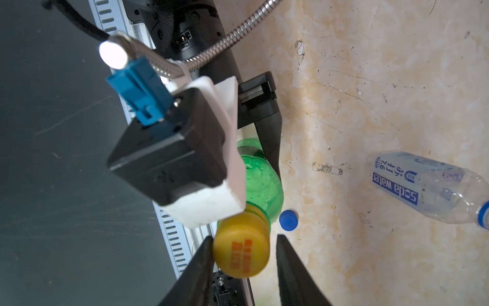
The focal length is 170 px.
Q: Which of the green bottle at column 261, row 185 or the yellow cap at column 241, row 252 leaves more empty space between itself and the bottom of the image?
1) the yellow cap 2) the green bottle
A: 2)
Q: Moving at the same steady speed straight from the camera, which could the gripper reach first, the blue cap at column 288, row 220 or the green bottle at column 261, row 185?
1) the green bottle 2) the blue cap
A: 1)
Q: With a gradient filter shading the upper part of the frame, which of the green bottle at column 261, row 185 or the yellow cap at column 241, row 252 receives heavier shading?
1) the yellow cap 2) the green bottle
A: 2)
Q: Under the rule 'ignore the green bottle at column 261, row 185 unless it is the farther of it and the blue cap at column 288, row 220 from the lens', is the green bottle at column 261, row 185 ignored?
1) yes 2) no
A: 1)
